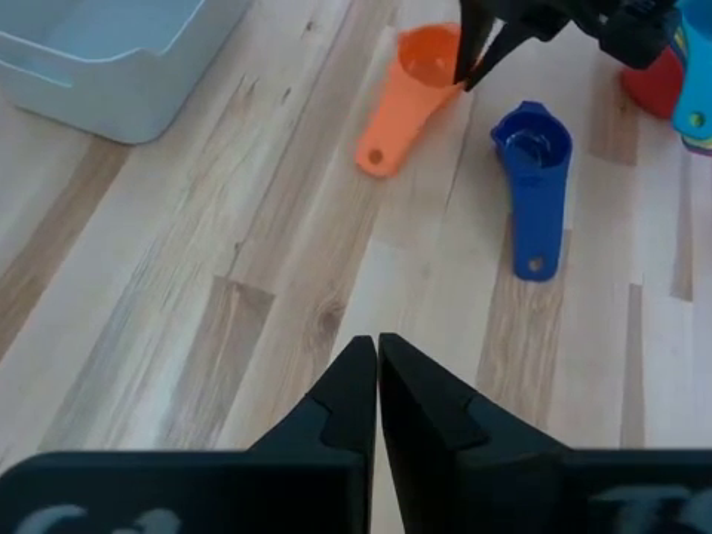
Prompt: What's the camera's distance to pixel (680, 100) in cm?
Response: It's roughly 32.8 cm from the lens.

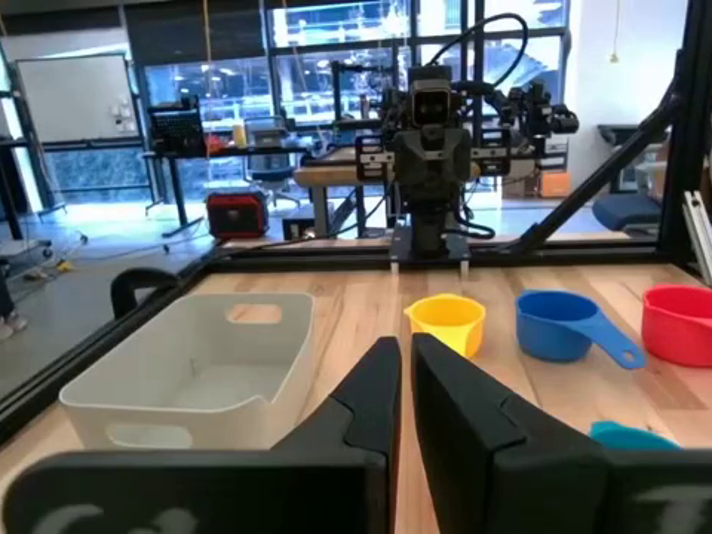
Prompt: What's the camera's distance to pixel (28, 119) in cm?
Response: It's roughly 475.1 cm from the lens.

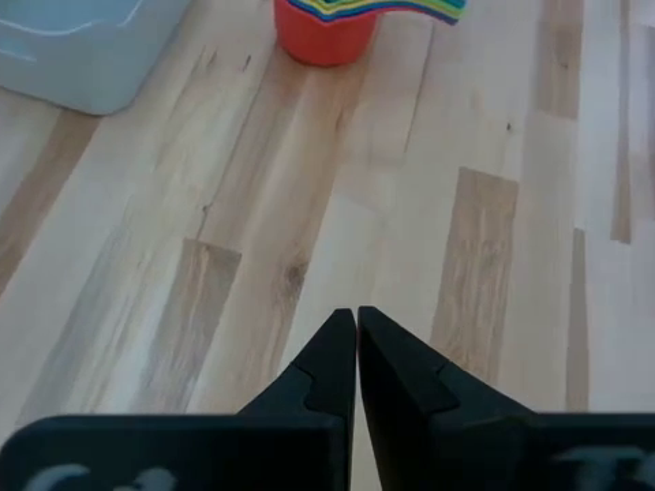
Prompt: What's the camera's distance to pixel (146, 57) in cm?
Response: It's roughly 31.6 cm from the lens.

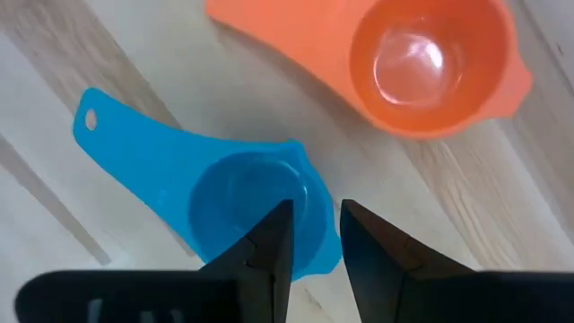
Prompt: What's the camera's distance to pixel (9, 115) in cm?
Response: It's roughly 16.2 cm from the lens.

